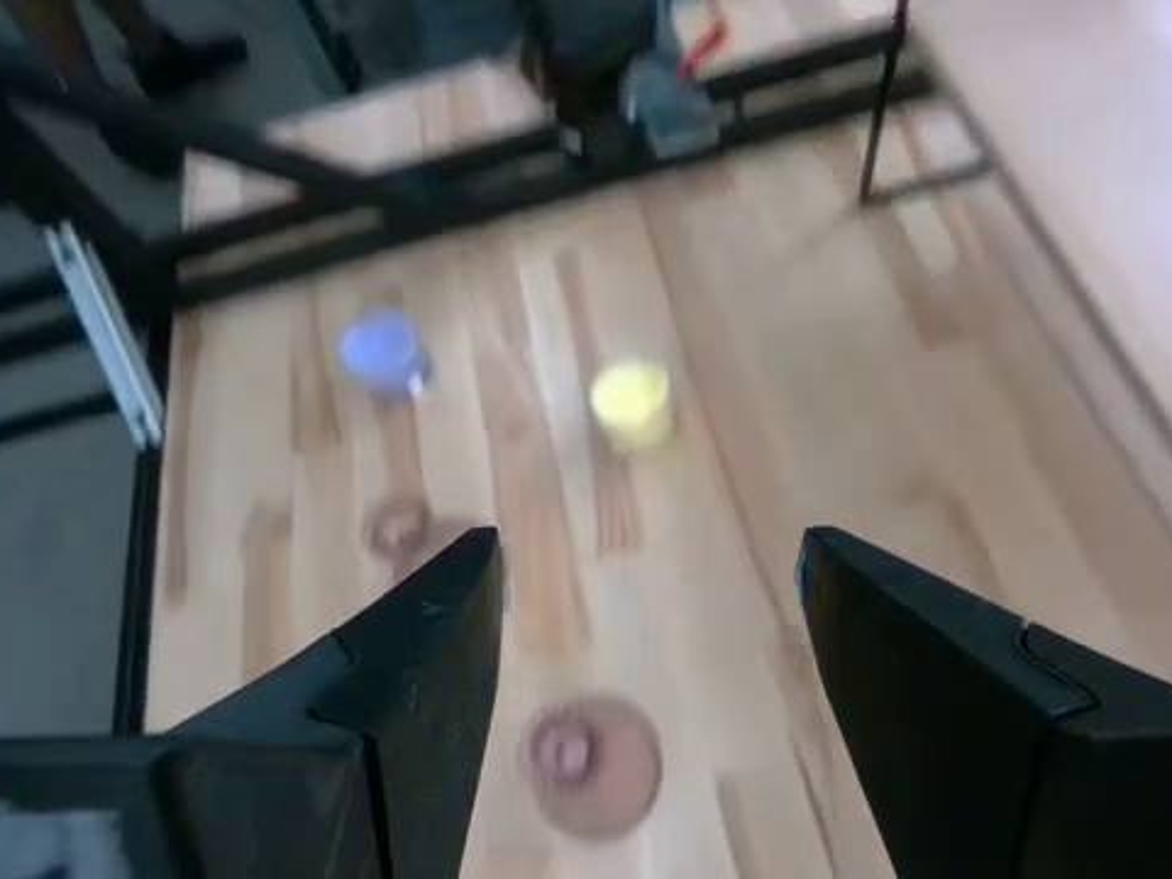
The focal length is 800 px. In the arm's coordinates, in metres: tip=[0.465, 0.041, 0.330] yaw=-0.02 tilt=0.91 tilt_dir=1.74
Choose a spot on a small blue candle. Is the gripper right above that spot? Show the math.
Small blue candle: at (384, 355)
Spot straight below the gripper: (772, 805)
Offset right in the image ≈ -0.217 m
Offset up in the image ≈ 0.265 m
Image right, in the arm's axes = (cos(yaw), sin(yaw)) = (cos(-0.02), sin(-0.02)) = (1.000, -0.020)
Image up, in the arm's axes = (-sin(yaw), cos(yaw)) = (0.020, 1.000)
Move = offset right × image right + offset up × image up = -0.217 × (1.000, -0.020) + 0.265 × (0.020, 1.000) = (-0.212, 0.269) m
Goal = tip + move = (0.465, 0.041) + (-0.212, 0.269) = (0.253, 0.310) m
Distance to move = √((-0.212)² + 0.269²) = 0.342 m
Lined up (within 0.02 m)? 0.342 ≥ 0.02, so no
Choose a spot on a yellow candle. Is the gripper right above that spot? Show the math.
Yellow candle: at (628, 399)
Spot straight below the gripper: (772, 805)
Offset right in the image ≈ -0.059 m
Offset up in the image ≈ 0.215 m
Image right, in the arm's axes = (cos(yaw), sin(yaw)) = (cos(-0.02), sin(-0.02)) = (1.000, -0.020)
Image up, in the arm's axes = (-sin(yaw), cos(yaw)) = (0.020, 1.000)
Move = offset right × image right + offset up × image up = -0.059 × (1.000, -0.020) + 0.215 × (0.020, 1.000) = (-0.055, 0.216) m
Goal = tip + move = (0.465, 0.041) + (-0.055, 0.216) = (0.410, 0.257) m
Distance to move = √((-0.055)² + 0.216²) = 0.223 m
Lined up (within 0.02 m)? 0.223 ≥ 0.02, so no
